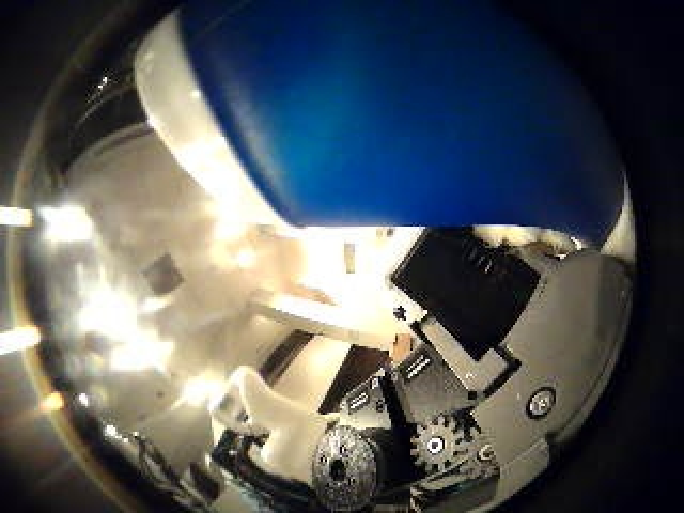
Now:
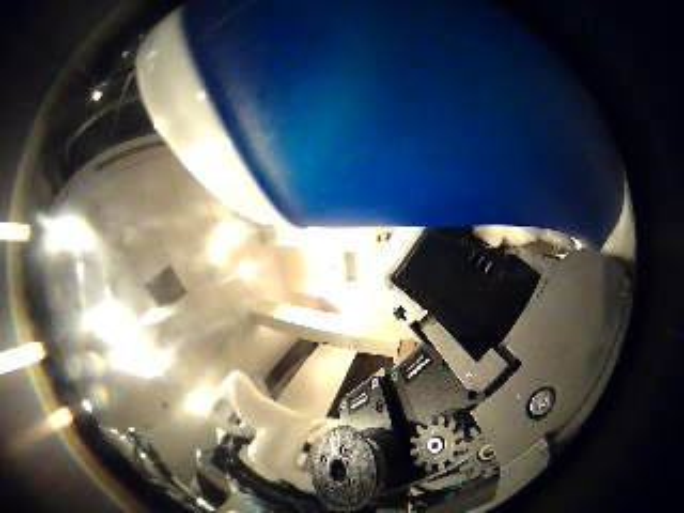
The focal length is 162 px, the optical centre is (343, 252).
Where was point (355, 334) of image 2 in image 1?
[353, 327]
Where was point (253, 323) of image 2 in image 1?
[250, 313]
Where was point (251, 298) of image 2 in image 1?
[248, 287]
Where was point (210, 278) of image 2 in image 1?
[208, 267]
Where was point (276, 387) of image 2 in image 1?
[271, 377]
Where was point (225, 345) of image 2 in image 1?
[222, 334]
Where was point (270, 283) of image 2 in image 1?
[268, 273]
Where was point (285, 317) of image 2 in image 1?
[282, 307]
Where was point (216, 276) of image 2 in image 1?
[214, 265]
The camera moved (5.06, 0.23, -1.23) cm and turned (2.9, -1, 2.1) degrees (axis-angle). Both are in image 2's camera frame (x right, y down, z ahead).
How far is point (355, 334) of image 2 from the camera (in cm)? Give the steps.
In image 1: (353, 327)
Lens distortion: small
Corrected for the turn = (353, 327) rotated by (-2.9, 1, -2.1) degrees = (359, 337)
Disparity in x = 359 - 355 = 4 px, too small to triangulate
Depth ≈ 235.6 cm
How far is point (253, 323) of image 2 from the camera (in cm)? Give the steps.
In image 1: (250, 313)
Lens distortion: too large to triangulate
Depth ≈ 279.0 cm
